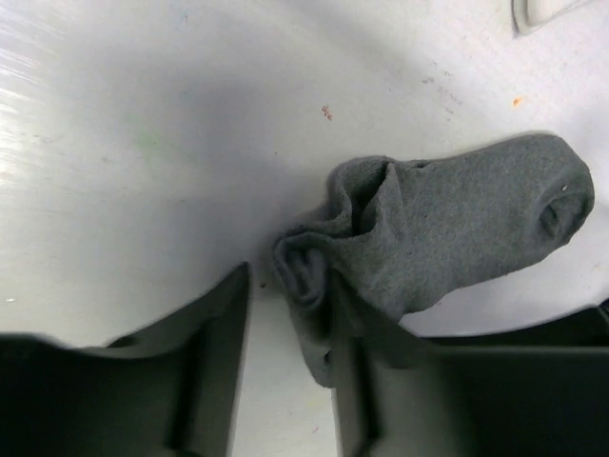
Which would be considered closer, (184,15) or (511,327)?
(184,15)

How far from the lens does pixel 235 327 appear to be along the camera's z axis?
116 mm

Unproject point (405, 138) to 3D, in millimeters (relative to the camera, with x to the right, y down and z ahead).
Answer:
(45, -40, 162)

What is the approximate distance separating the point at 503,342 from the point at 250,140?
0.474 ft

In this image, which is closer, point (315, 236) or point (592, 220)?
point (315, 236)

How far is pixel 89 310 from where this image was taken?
132mm

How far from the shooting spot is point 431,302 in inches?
8.35

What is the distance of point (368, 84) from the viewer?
14.2cm

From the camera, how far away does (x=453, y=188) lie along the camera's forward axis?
0.18m

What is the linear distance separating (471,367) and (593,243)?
33.0 centimetres

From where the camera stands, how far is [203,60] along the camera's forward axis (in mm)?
114

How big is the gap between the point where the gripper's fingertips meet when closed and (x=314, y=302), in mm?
15

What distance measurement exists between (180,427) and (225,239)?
8.3 cm

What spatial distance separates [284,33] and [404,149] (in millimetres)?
73

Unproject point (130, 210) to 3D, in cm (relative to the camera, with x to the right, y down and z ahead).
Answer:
(-5.7, -0.7, 12.4)

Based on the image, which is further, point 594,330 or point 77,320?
point 594,330

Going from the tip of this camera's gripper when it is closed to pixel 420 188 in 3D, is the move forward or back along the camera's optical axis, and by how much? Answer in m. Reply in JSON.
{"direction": "forward", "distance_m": 0.023}

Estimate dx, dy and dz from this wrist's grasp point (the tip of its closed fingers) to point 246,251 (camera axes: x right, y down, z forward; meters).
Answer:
(-0.017, -0.009, 0.001)

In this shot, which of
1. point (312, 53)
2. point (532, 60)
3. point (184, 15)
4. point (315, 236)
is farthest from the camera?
point (532, 60)

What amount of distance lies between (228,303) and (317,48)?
0.296 feet

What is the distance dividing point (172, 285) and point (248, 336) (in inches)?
1.84

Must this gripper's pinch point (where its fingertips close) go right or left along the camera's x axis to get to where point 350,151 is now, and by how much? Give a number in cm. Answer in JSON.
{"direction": "right", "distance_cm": 2.5}

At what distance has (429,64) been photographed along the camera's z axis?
15.1 centimetres

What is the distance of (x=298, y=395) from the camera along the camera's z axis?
0.21m

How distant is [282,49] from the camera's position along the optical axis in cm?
12.3

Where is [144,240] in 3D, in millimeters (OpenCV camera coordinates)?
(-56, 3, 130)

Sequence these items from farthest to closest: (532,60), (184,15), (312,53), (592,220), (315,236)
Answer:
(592,220), (532,60), (315,236), (312,53), (184,15)
